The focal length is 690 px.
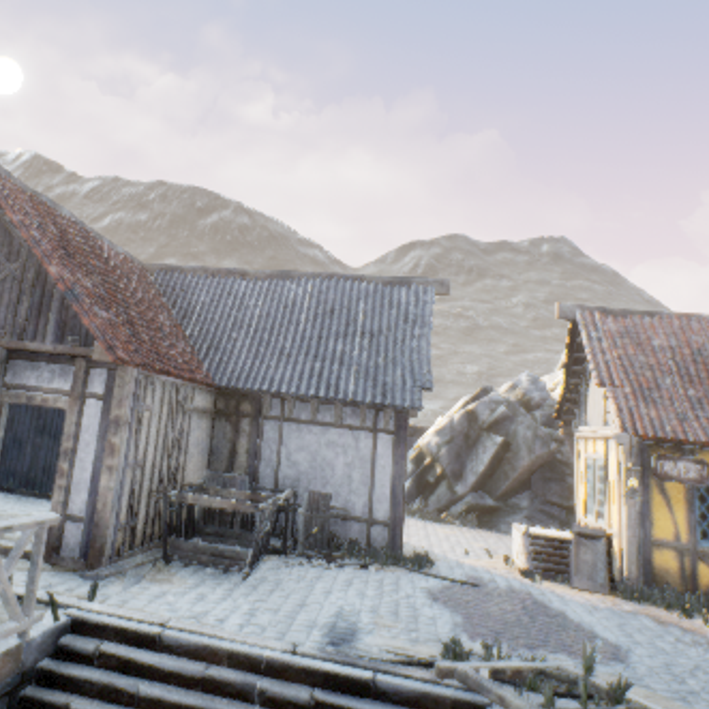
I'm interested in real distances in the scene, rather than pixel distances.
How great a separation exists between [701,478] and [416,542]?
6.28 m

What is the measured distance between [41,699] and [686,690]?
23.2 ft

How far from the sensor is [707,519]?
15.0m

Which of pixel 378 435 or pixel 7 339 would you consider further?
pixel 378 435

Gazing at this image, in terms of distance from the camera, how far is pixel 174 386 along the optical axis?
40.6 feet

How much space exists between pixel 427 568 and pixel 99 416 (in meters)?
7.39

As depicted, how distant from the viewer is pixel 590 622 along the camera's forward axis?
12088mm

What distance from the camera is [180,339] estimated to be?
14638 millimetres

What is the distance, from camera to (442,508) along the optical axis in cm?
2409

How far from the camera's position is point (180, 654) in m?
7.69

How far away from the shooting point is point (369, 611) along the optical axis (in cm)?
1038

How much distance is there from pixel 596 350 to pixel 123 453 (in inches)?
426

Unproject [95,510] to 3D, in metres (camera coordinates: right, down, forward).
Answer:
(-3.83, 2.27, 9.97)

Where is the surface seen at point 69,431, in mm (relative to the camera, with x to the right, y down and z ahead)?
(-4326, 1174, 10058)

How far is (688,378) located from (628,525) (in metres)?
3.45

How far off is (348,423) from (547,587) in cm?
461

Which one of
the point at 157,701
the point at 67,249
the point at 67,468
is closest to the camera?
the point at 157,701

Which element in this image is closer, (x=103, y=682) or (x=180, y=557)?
(x=103, y=682)

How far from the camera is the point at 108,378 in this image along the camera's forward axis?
10.1 meters

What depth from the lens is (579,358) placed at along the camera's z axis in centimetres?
1834

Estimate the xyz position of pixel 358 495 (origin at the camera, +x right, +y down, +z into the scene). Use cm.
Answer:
(-6, 281, 1508)

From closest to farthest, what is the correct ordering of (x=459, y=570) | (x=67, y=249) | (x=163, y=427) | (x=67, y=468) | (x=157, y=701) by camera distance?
(x=157, y=701) < (x=67, y=468) < (x=67, y=249) < (x=163, y=427) < (x=459, y=570)

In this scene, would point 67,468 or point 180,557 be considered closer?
point 67,468
